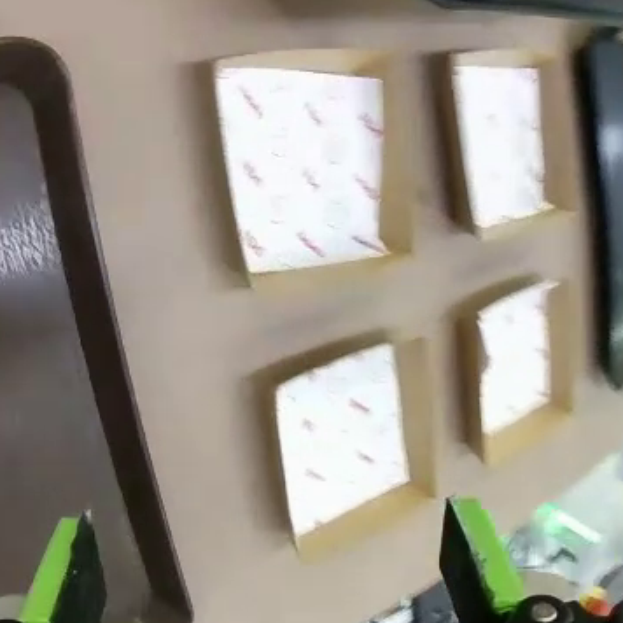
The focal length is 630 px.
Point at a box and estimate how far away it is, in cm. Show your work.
Location: (275, 189)
Opposite edges: (302, 52), (330, 281)
Apparent size = √((330 - 302)² + (281 - 52)²) = 231 px
Real size ≈ 15.7 cm
Depth = focal length · real size / apparent size = 630 · 15.7 / 231 = 42.8 cm
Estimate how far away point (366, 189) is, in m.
0.44
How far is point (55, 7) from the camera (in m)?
0.31
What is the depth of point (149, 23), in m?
0.34
